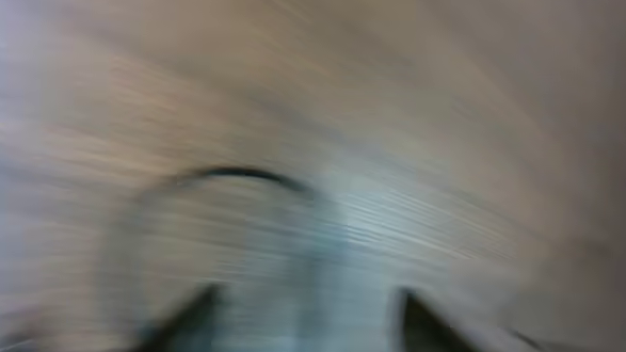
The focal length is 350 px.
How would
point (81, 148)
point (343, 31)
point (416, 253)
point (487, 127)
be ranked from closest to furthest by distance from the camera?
point (81, 148) → point (343, 31) → point (416, 253) → point (487, 127)

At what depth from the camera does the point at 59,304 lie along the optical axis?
5.18 inches

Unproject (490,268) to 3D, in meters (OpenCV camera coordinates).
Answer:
(0.163, 0.085, 0.316)

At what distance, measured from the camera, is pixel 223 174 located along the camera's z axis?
160 mm

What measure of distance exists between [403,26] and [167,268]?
18.5cm

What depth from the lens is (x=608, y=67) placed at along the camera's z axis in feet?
1.271

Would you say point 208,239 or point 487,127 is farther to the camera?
point 487,127

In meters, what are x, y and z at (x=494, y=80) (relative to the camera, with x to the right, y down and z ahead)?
(0.142, -0.075, 0.269)

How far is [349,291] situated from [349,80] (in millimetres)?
129

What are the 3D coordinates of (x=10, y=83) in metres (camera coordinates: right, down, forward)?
(-0.101, -0.031, 0.114)

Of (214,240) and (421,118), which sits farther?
(421,118)

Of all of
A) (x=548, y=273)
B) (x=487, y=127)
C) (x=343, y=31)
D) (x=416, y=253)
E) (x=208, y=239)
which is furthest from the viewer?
(x=548, y=273)

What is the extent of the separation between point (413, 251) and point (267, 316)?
0.384ft

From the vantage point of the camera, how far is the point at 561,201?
14.97 inches

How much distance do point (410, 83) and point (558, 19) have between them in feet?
0.659

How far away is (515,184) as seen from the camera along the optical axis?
12.44 inches

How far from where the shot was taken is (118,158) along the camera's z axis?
135 millimetres

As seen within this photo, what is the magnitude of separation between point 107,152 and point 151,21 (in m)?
0.053

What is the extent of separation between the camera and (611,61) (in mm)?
390

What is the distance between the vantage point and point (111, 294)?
14.2cm

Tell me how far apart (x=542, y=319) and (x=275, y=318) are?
1.241 ft

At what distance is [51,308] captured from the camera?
13.1 cm

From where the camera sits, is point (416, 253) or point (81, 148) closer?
point (81, 148)
